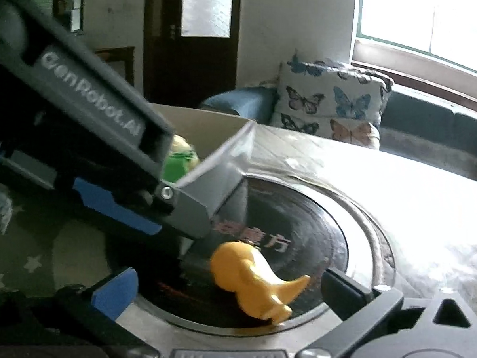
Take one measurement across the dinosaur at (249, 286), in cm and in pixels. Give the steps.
Real span ~ 3.7 cm
Edge pixels: (238, 306), (266, 260)
Span in pixels = sqrt((266 - 238)**2 + (306 - 260)**2) = 54 px
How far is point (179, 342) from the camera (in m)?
0.174
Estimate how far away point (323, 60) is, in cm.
152.5
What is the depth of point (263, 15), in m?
1.713
